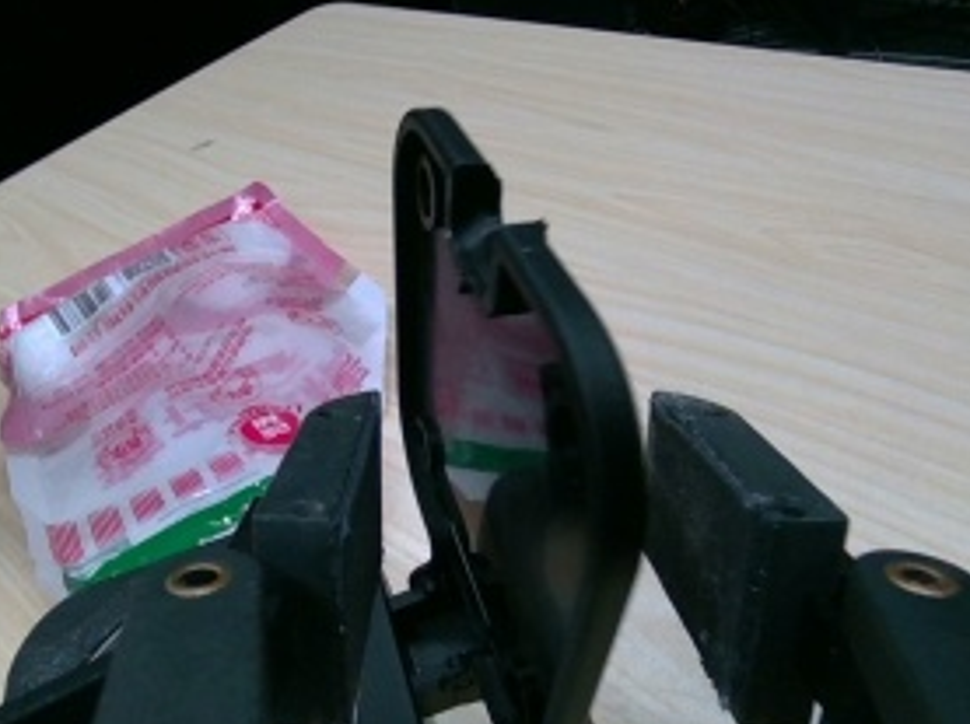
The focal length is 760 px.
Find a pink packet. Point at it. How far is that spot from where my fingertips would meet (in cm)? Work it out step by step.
Where the fingertips would meet: pixel (510, 449), depth ~ 11.2 cm
Pink packet: pixel (169, 358), depth ~ 30.1 cm
Ahead = object depth - fingertip depth = 30.1 - 11.2 = 18.9 cm
Right of the fingertips ~ -12.0 cm
Down from the fingertips ~ -2.5 cm
Straight-line distance = sqrt(ahead**2 + right**2 + down**2) = sqrt(18.9**2 + (-12.0)**2 + (-2.5)**2) = 22.5 cm
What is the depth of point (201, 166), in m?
0.466
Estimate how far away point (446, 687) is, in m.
0.127
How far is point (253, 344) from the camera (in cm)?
28.1
